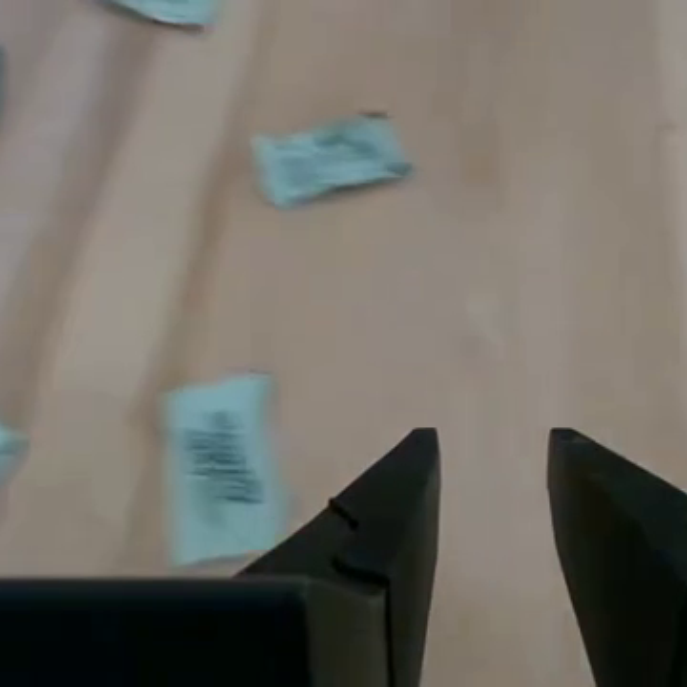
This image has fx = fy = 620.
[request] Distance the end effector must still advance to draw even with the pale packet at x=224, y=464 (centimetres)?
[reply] 8.2 centimetres
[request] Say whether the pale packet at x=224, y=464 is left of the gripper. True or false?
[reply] true
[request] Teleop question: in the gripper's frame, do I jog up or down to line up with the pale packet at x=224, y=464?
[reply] down
